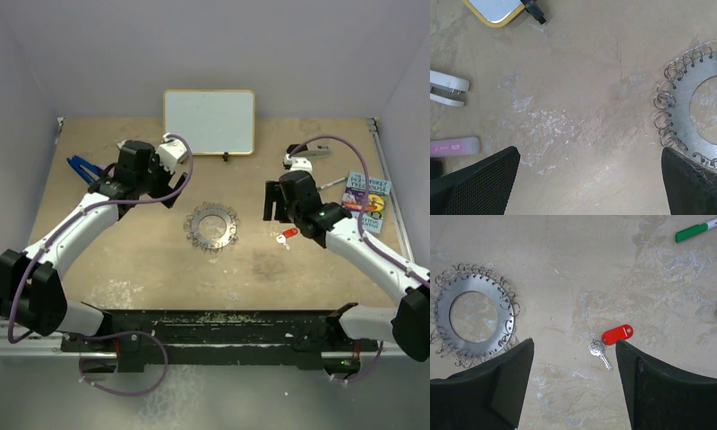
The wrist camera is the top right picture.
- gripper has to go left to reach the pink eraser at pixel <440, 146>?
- yes
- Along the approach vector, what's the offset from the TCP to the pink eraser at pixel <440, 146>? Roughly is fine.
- 11 cm
